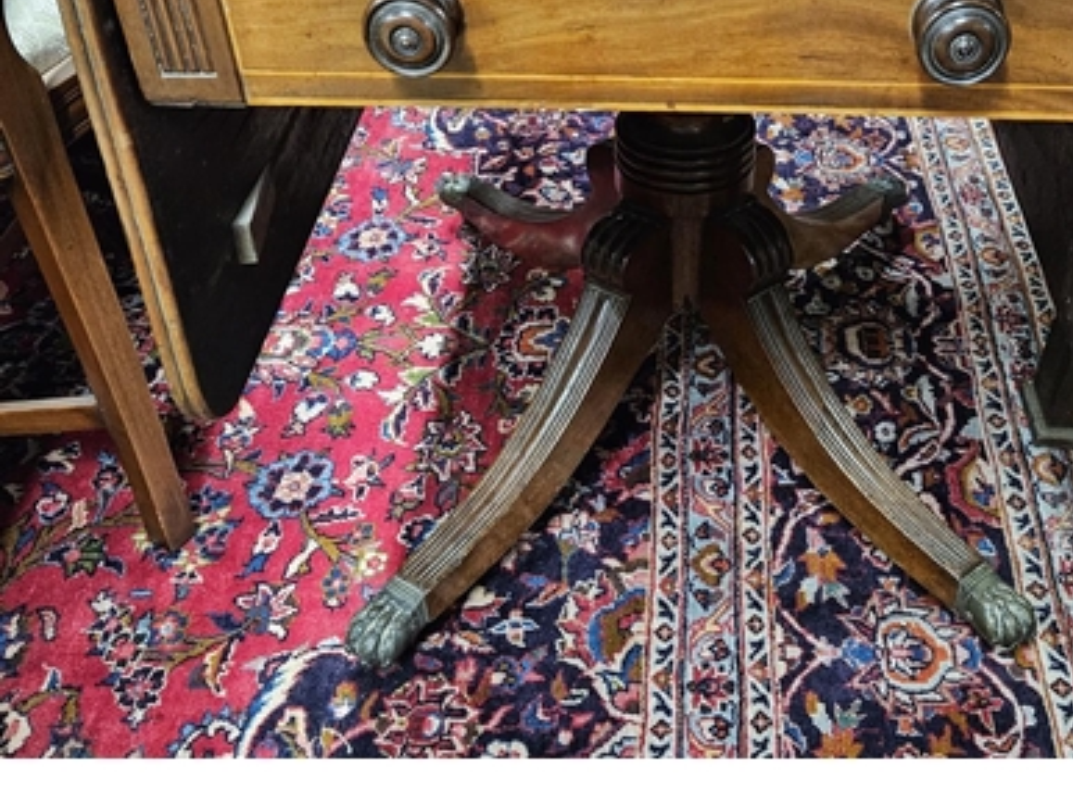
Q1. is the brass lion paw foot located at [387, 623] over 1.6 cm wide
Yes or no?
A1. Yes.

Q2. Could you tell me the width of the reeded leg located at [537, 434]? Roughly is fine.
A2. The true width of the reeded leg located at [537, 434] is 4 cm.

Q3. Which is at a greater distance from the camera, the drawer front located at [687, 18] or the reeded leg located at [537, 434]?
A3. In this photo, of the drawer front located at [687, 18] and the reeded leg located at [537, 434], the more distant one is the reeded leg.

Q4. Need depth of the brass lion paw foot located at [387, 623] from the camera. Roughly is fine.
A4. From the lens, the brass lion paw foot located at [387, 623] is about 113 cm away.

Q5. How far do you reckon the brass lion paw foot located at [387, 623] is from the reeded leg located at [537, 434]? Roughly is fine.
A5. The real-world distance between the brass lion paw foot located at [387, 623] and the reeded leg located at [537, 434] is approximately 15 cm.

